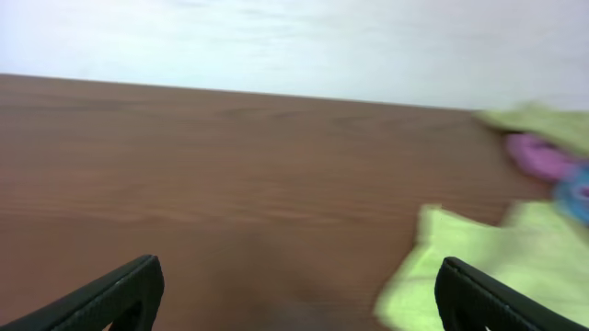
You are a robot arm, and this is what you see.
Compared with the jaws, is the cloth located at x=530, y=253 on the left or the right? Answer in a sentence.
From the hand's current position, the cloth located at x=530, y=253 is to the right.
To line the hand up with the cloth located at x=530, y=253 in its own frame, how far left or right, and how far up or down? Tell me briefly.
Move the gripper 27.4 cm right and 17.1 cm down.
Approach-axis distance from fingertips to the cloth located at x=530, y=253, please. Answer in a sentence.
To be level with the cloth located at x=530, y=253, the gripper must still advance 19.5 cm.
